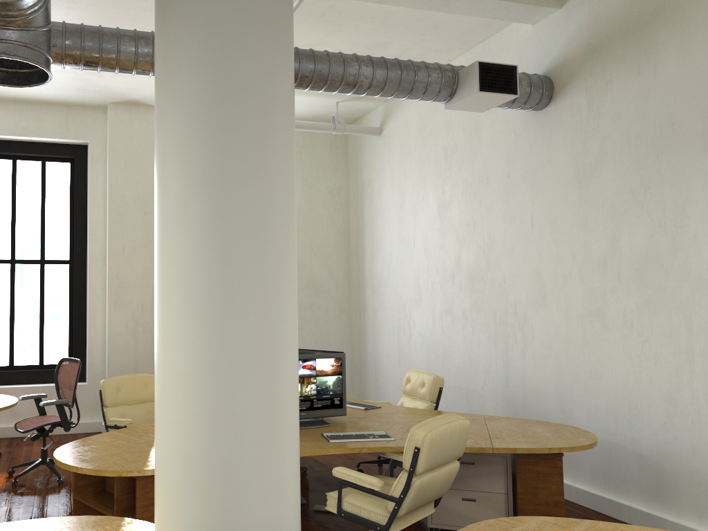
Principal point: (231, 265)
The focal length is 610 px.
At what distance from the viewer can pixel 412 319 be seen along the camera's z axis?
7699mm

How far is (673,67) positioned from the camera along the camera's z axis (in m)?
4.43

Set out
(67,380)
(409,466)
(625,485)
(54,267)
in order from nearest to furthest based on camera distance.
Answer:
1. (409,466)
2. (625,485)
3. (67,380)
4. (54,267)

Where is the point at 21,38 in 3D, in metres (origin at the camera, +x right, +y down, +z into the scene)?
(-1.22, -1.32, 3.57)

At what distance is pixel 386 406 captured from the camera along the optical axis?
5.68 meters

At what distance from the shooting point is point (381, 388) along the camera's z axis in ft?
27.6

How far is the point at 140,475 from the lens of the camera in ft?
11.8

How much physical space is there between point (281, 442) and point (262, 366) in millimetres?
266

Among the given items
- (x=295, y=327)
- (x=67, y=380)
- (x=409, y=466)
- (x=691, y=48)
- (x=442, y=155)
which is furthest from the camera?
(x=442, y=155)

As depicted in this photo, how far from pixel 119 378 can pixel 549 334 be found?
399cm

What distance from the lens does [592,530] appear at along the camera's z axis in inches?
102

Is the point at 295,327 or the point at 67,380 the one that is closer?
the point at 295,327

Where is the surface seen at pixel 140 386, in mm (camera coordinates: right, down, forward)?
(-895, 1180, 5996)

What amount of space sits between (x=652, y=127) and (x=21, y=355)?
13114 millimetres

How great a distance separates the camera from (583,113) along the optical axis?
519cm

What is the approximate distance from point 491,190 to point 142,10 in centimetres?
390

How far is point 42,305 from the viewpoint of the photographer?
846 centimetres

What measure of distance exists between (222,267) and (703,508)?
427 centimetres

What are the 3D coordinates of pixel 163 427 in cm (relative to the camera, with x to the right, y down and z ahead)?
(-23, 55, 207)

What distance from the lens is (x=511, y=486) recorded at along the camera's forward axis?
4.29 m

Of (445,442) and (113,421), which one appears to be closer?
(445,442)

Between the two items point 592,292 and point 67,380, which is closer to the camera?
point 592,292

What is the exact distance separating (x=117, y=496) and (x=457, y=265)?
15.2 feet
